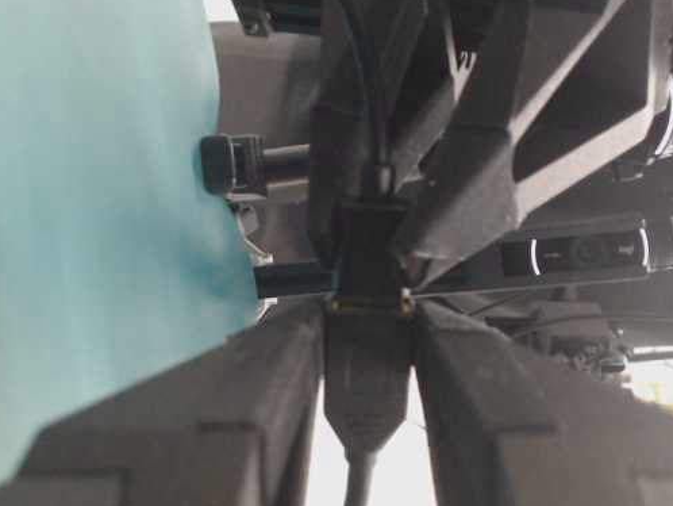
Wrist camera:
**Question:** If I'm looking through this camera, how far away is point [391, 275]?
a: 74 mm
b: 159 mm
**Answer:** b

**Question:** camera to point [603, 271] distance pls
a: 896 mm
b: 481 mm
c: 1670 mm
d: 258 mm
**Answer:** b

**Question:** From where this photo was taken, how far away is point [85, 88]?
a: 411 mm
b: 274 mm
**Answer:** a

